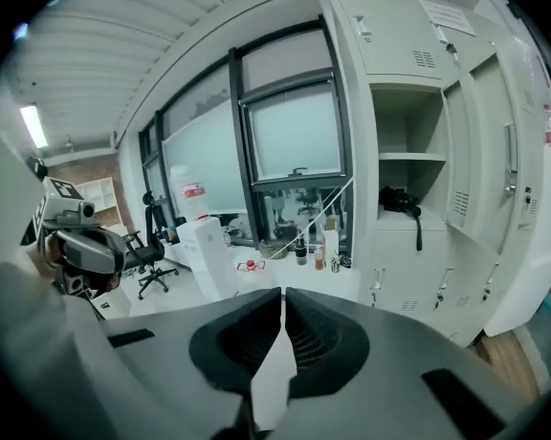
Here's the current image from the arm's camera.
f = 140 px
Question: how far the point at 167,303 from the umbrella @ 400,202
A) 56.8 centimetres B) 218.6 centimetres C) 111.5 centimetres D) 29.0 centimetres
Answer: B)

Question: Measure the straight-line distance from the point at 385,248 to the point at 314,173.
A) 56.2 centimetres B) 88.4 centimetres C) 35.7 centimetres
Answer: B)

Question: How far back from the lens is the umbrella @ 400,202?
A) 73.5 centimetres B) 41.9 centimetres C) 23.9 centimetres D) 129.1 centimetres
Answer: B)

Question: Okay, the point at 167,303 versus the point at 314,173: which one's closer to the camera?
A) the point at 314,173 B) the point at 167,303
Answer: A)

